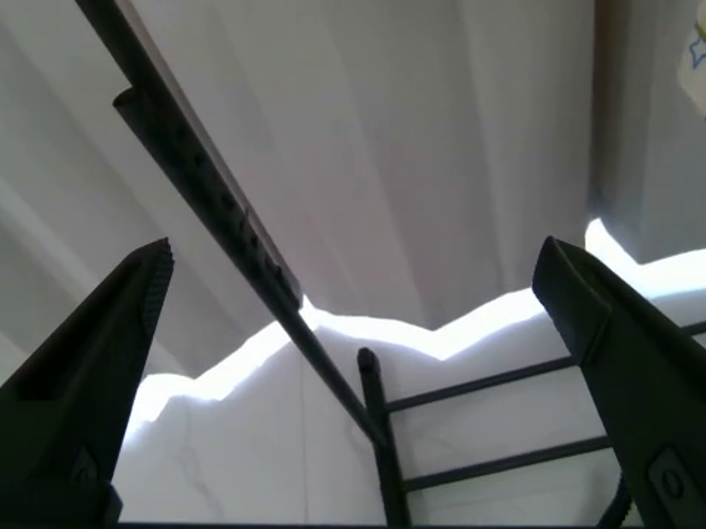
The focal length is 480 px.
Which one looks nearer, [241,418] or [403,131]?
[403,131]

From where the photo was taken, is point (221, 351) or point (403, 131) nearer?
point (403, 131)

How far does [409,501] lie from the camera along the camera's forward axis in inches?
30.49

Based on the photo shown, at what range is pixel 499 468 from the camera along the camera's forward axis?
770 millimetres

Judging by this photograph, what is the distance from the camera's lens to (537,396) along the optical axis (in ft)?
2.704

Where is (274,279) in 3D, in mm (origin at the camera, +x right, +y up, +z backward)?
(-78, -15, -463)

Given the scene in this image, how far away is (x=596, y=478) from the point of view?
2.420 feet

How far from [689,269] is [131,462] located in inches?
43.32

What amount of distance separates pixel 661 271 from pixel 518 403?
0.361 meters

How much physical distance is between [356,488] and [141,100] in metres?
0.711

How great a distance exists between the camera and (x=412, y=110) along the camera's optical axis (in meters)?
0.649

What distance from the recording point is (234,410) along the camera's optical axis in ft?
3.063

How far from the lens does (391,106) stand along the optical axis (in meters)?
0.637

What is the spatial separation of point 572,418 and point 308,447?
0.447 m

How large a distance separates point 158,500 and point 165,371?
258mm

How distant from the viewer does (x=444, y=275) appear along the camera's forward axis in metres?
0.894

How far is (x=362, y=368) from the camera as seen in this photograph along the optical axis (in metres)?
0.918

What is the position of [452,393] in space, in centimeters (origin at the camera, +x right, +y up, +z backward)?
(17.3, -22.9, -86.2)

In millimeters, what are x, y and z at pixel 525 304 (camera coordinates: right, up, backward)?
(323, -77, -928)

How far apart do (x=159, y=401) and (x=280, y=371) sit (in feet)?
0.886
